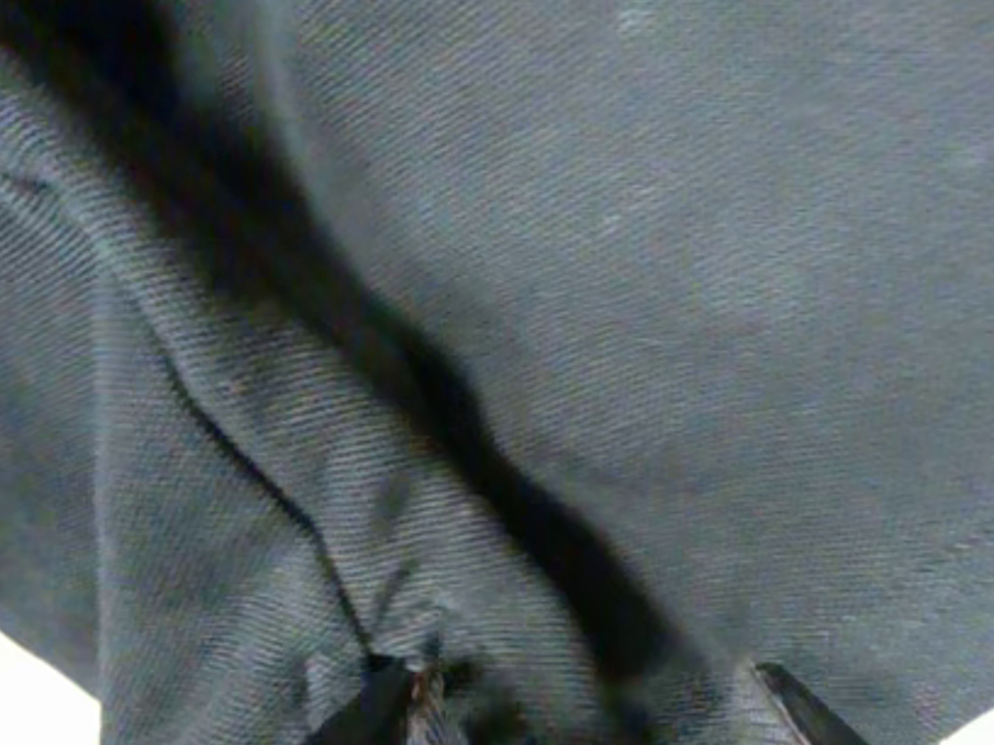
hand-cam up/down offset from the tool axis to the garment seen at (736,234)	Up: 52 mm.
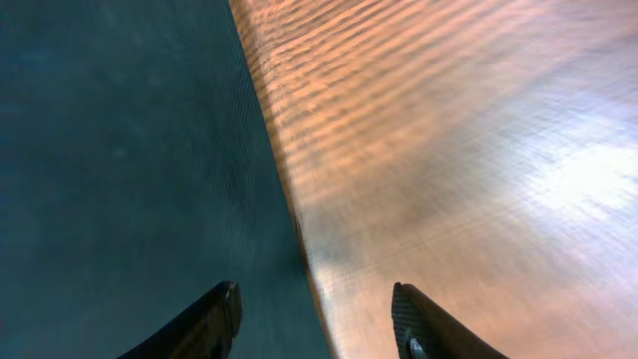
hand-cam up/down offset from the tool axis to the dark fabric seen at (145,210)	Up: 15 mm.
